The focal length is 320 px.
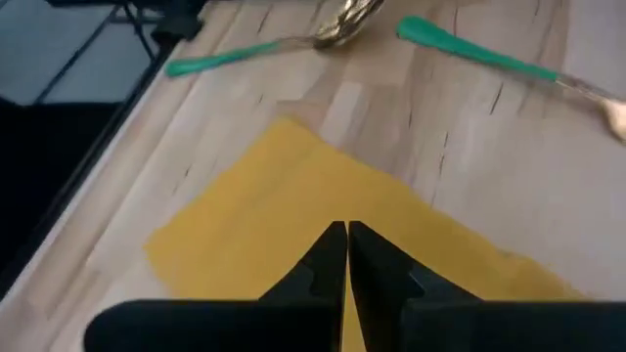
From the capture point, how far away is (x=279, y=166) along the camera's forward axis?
20.5 centimetres

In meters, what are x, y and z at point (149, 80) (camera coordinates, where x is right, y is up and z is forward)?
(-0.156, 0.091, 0.296)

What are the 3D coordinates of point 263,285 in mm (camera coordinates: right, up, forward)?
(-28, -58, 170)

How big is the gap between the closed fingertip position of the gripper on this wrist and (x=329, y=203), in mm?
72

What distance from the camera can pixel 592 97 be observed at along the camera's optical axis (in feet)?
0.542

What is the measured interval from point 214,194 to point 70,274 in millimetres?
116

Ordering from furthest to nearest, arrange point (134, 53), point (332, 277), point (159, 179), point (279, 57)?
point (134, 53) > point (279, 57) > point (159, 179) > point (332, 277)

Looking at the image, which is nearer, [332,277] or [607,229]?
[332,277]

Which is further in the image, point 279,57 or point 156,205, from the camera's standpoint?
point 279,57

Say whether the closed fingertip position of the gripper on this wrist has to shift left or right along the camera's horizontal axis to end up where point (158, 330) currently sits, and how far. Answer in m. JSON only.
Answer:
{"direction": "left", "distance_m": 0.028}

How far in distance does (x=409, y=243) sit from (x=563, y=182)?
79 millimetres

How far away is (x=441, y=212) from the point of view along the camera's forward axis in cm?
16.1

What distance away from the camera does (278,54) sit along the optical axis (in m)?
0.257

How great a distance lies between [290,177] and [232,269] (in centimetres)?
6.4

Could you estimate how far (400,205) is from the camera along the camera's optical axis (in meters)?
0.168

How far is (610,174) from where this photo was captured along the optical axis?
146 millimetres

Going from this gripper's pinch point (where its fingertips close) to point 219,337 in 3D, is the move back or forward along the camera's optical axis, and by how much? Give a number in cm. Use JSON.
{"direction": "back", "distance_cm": 7.4}

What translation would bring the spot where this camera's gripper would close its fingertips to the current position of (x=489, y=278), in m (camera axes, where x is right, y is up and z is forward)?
(0.067, -0.027, 0.031)

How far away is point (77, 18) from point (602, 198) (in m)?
0.548

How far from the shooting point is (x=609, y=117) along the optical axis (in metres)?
0.158

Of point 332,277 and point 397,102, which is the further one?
point 397,102

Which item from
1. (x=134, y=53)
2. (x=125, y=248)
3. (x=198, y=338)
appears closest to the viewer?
(x=198, y=338)

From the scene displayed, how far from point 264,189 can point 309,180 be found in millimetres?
30

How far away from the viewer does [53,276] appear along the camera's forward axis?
21.8cm

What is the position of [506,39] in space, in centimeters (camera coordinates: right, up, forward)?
(12.1, 8.7, 19.8)

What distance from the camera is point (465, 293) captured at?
0.198ft

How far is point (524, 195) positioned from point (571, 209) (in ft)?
0.063
